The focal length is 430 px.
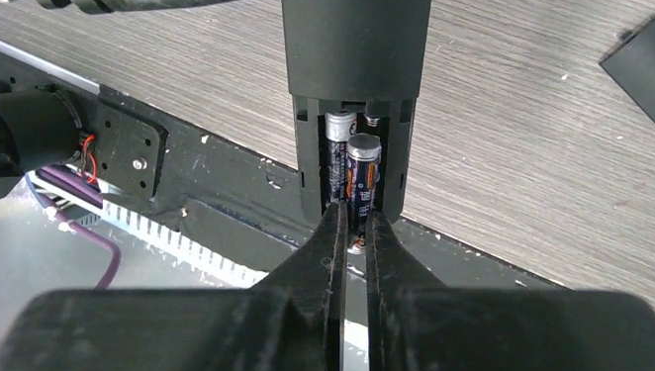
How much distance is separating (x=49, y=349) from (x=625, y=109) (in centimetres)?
28.4

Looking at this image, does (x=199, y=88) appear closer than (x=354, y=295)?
No

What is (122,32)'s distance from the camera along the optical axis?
342mm

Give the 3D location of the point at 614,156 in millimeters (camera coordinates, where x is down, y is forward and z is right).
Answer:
(-17, 243, 175)

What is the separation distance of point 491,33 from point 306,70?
0.175m

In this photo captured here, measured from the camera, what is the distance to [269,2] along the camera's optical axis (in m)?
0.290

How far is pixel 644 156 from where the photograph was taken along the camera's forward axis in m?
0.237

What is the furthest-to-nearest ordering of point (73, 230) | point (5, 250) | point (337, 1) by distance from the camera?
1. point (5, 250)
2. point (73, 230)
3. point (337, 1)

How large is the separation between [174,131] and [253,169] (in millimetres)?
74

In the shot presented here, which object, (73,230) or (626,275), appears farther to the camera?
(73,230)

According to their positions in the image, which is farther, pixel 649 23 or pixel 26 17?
pixel 26 17

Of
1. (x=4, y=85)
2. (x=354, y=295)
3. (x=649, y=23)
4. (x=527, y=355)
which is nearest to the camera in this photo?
(x=527, y=355)

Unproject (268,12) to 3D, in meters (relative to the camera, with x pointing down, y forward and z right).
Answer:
(-0.118, 0.292, -0.040)

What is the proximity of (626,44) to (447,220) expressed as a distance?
0.499 ft

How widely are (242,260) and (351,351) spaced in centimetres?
12.0

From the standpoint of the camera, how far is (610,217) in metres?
0.256

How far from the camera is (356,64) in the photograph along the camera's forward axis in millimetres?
114

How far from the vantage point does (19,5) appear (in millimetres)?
370

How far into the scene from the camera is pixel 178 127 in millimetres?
353

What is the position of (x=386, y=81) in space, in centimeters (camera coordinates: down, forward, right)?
(-2.9, 11.7, 1.7)

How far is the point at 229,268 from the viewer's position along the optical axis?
0.384 m

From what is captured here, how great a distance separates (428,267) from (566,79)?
15.9 cm

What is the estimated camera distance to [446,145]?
27.9cm
